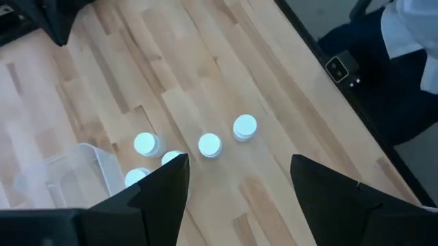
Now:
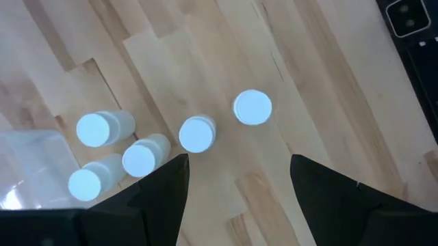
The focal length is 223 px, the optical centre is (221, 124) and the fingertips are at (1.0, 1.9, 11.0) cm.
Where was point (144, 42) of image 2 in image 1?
[174, 94]
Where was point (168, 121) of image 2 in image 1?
[189, 142]
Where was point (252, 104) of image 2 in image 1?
[244, 122]
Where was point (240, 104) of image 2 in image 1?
[237, 123]
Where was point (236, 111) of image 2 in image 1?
[235, 130]
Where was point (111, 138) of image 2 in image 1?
[154, 149]
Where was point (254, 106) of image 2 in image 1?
[246, 123]
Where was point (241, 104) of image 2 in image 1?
[237, 122]
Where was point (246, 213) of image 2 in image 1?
[249, 213]
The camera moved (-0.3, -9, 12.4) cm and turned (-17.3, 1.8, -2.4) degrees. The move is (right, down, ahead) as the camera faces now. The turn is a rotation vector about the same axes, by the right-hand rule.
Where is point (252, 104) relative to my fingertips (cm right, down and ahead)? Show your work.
Match in image 1: (244, 122)
Lens distortion: small
Corrected for the turn = (244, 122) rotated by (17.3, -1.8, 2.4) degrees = (239, 53)
Disparity in y = 53 − 104 = -51 px
Pixels from centre = 53 − 124 = -71 px
Depth = (focal length × move down − pixels from centre × move ahead) ÷ disparity = (223 × (-9) − (-71) × 12.4) ÷ (-51) = (-2007 − (-880.4)) ÷ (-51) = -1126.6 ÷ (-51) = 22.1 cm
Right of the camera = (x − centre x) × depth ÷ focal length = (252 − 221) × 22.1 ÷ 223 = 3.1 cm
Down from the camera = (y − centre y) × depth ÷ focal length = (104 − 124) × 22.1 ÷ 223 = -2.0 cm
From the fingertips = (right, down, depth) − fingertips = (3.1, -2.0, 22.1) − (1.0, 1.9, 11.0) = (2.1, -3.9, 11.1) cm
Between the fingers? no
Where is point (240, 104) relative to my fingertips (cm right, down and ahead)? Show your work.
Match in image 1: (237, 123)
Lens distortion: small
Corrected for the turn = (237, 123) rotated by (17.3, -1.8, 2.4) degrees = (232, 54)
Disparity in y = 54 − 104 = -50 px
Pixels from centre = 54 − 124 = -70 px
Depth = (focal length × move down − pixels from centre × move ahead) ÷ disparity = (223 × (-9) − (-70) × 12.4) ÷ (-50) = (-2007 − (-868)) ÷ (-50) = -1139 ÷ (-50) = 22.8 cm
Right of the camera = (x − centre x) × depth ÷ focal length = (240 − 221) × 22.8 ÷ 223 = 1.9 cm
Down from the camera = (y − centre y) × depth ÷ focal length = (104 − 124) × 22.8 ÷ 223 = -2.0 cm
From the fingertips = (right, down, depth) − fingertips = (1.9, -2.0, 22.8) − (1.0, 1.9, 11.0) = (0.9, -3.9, 11.8) cm
Between the fingers? no
